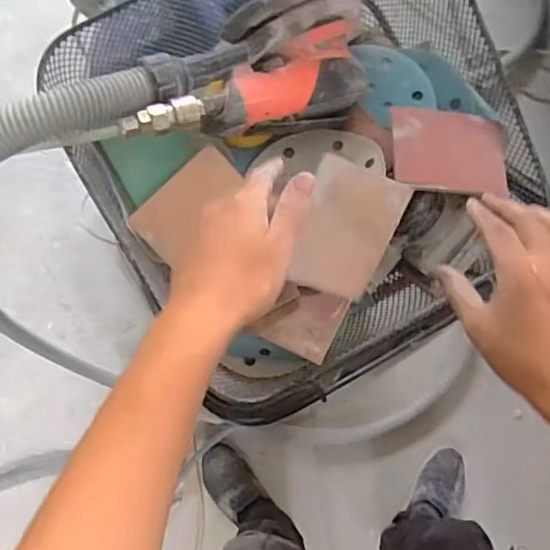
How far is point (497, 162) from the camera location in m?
0.526

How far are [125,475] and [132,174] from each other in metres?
0.290

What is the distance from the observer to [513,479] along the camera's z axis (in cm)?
129.4

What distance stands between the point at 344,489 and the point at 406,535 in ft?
0.697

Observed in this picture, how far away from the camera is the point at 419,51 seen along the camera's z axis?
0.573 m

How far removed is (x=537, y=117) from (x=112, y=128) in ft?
4.140

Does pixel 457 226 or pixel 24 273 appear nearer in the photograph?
pixel 457 226

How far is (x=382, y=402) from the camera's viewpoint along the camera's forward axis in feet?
4.159

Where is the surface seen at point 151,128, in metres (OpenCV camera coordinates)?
(-0.096, -0.113, 0.460)

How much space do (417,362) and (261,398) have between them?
2.695 feet

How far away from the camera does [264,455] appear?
49.07 inches

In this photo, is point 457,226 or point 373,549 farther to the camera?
point 373,549

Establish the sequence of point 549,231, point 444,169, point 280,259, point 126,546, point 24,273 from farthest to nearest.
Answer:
point 24,273 → point 444,169 → point 549,231 → point 280,259 → point 126,546

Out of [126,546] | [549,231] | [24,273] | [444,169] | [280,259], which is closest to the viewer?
[126,546]

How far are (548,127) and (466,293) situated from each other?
1154mm

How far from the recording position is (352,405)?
1259 mm

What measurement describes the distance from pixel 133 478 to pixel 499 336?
26.8 cm

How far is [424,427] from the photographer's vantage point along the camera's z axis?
4.253 ft

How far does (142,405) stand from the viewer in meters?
0.334

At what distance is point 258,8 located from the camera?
47.9 centimetres

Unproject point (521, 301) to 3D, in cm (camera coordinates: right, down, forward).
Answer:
(17.0, 1.8, 42.0)

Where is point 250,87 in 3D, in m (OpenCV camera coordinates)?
(-0.020, -0.153, 0.487)

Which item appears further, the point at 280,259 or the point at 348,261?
the point at 348,261
